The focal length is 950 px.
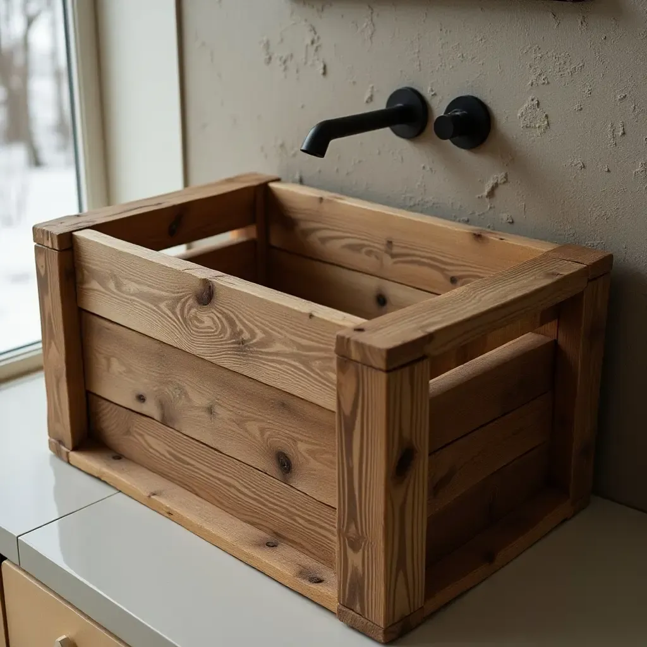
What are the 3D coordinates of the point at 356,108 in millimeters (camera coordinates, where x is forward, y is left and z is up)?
(1376, -48, 310)

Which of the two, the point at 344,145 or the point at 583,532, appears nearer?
the point at 583,532

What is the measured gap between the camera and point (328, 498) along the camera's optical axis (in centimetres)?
101

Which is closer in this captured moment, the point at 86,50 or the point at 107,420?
the point at 107,420

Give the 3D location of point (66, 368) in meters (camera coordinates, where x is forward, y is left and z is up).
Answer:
(1.27, 0.34, -0.06)

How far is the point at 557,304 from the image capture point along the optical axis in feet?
3.63

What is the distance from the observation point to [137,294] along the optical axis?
116 cm

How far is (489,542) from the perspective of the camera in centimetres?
109

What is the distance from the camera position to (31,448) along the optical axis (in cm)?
135

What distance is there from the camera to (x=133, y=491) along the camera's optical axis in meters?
1.21

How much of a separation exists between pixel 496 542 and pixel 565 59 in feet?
1.87

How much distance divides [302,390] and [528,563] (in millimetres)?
348

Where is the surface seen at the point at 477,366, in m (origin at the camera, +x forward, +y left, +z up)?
(1.03, -0.17, -0.05)

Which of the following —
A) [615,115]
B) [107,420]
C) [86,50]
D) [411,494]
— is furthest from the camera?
[86,50]

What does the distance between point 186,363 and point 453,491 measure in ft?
1.15

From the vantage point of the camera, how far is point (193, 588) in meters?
1.04

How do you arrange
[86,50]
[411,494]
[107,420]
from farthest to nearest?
[86,50] > [107,420] > [411,494]

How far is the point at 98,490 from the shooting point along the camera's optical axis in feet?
4.05

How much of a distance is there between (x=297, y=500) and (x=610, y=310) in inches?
17.7

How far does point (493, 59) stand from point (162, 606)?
0.76 metres

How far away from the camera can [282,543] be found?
1.08 meters

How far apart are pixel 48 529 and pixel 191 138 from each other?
745 millimetres

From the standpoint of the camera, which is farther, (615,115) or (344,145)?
(344,145)
